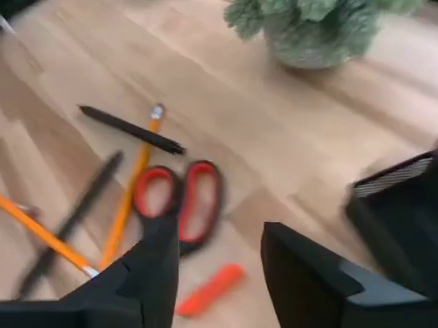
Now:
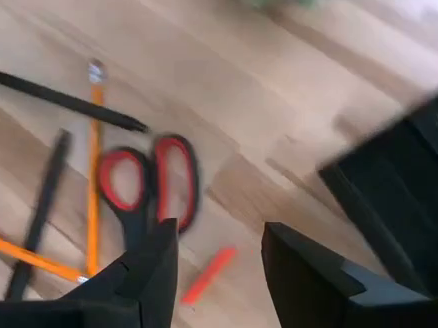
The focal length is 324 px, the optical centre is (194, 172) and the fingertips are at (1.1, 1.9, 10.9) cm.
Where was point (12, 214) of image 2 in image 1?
[57, 211]
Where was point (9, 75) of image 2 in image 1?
[93, 108]
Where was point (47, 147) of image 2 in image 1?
[102, 161]
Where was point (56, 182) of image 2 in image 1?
[99, 190]
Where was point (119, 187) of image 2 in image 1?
[149, 200]
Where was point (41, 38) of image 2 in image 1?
[125, 88]
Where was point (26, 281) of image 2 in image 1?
[43, 271]
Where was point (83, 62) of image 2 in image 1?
[150, 106]
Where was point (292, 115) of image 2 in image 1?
[322, 160]
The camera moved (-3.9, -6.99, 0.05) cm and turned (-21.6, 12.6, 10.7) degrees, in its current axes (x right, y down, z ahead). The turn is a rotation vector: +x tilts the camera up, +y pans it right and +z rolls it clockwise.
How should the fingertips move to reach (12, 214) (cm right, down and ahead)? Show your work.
Same point in image 1: (57, 211)
Lens distortion: small
With the camera's turn undone = (57, 211) rotated by (21.6, -12.6, -10.7) degrees = (-40, 120)
Parallax in y = 120 - 214 = -94 px
Pixels from centre = 120 - 172 = -52 px
Depth = (focal length · move down - pixels from centre · move ahead) / parallax = (324 · (-6.99) - (-52) · 0.05) / (-94) = (-2264.76 - (-2.6)) / (-94) = -2262.16 / (-94) = 24.1 cm
Right of the camera = (x - centre x) · depth / focal length = (12 - 194) · 24.1 / 324 = -13.5 cm
Down from the camera = (y - centre y) · depth / focal length = (214 - 172) · 24.1 / 324 = 3.1 cm
Offset = (right, down, depth) - fingertips = (-13.5, 3.1, 24.1) - (1.1, 1.9, 10.9) = (-14.6, 1.2, 13.2) cm
If I closed now, would that point be between the fingertips? no
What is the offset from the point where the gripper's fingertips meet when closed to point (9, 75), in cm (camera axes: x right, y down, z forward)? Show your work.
Same point in image 1: (93, 108)
Lens distortion: small
With the camera's turn undone = (93, 108) rotated by (21.6, -12.6, -10.7) degrees = (-45, -18)
Parallax in y = -18 - 75 = -93 px
Pixels from centre = -18 - 172 = -190 px
Depth = (focal length · move down - pixels from centre · move ahead) / parallax = (324 · (-6.99) - (-190) · 0.05) / (-93) = (-2264.76 - (-9.5)) / (-93) = -2255.26 / (-93) = 24.3 cm
Right of the camera ≈ -14.1 cm
Down from the camera ≈ -7.4 cm
Offset = (right, down, depth) - fingertips = (-14.1, -7.4, 24.3) - (1.1, 1.9, 10.9) = (-15.2, -9.3, 13.4) cm
If I closed now, would that point be between the fingertips? no
